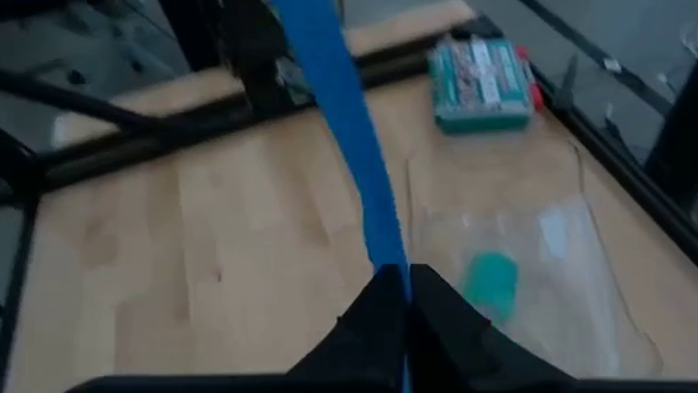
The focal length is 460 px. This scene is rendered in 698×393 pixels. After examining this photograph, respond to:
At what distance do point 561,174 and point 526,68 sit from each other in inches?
6.68

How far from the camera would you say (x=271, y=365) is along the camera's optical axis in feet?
1.482

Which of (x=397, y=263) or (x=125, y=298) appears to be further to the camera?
(x=125, y=298)

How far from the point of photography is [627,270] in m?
0.459

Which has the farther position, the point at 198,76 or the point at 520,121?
the point at 198,76

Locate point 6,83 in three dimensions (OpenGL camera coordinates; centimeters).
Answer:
(-41.2, 13.6, -54.6)

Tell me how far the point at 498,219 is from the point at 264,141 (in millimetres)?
348

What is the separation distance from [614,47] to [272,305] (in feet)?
6.625

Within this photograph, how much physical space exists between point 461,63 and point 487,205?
0.219 meters

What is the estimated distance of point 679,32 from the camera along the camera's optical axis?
1.920 meters

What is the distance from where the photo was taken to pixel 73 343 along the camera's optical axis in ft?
1.648

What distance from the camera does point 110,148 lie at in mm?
693

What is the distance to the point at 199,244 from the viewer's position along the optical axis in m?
0.564

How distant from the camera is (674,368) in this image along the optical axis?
0.394 m

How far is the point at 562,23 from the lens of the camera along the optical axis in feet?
6.807

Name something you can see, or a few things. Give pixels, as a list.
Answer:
- strip (338,83)

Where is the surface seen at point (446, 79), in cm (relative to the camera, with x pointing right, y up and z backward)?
(13.4, 16.1, -62.6)

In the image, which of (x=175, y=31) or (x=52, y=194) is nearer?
(x=52, y=194)
